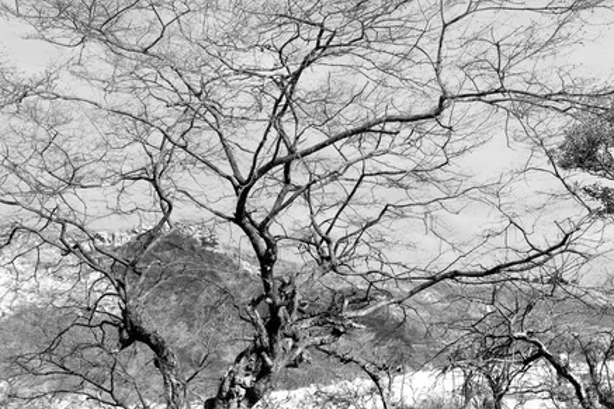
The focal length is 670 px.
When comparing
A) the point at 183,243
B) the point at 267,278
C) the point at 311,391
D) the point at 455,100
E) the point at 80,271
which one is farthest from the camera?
the point at 311,391

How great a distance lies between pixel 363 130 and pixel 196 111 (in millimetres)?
1798

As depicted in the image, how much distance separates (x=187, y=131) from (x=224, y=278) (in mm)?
4385

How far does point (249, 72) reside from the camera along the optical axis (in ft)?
20.7

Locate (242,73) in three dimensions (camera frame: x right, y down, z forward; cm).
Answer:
(-62, -126, 635)

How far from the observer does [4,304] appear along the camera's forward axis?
23928mm

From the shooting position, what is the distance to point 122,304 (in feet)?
23.5

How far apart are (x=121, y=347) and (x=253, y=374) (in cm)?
162

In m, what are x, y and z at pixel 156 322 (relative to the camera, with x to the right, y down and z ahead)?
(-2.64, 2.07, 11.60)

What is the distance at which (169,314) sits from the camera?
12.2 meters

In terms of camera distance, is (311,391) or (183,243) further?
(311,391)

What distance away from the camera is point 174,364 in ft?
22.7

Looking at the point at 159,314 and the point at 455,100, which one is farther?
the point at 159,314

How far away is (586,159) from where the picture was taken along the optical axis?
44.8 feet

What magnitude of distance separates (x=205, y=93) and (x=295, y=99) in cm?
93

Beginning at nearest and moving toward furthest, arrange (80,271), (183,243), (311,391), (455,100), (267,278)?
1. (455,100)
2. (267,278)
3. (80,271)
4. (183,243)
5. (311,391)

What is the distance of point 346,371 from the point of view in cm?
1355

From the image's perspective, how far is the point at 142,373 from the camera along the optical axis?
37.6 ft

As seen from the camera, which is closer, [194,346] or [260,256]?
[260,256]

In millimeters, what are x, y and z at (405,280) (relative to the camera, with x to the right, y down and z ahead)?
(949, 734, 6554)

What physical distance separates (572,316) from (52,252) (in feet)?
46.1

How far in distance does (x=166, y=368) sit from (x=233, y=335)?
4842mm

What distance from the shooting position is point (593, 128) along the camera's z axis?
508 inches
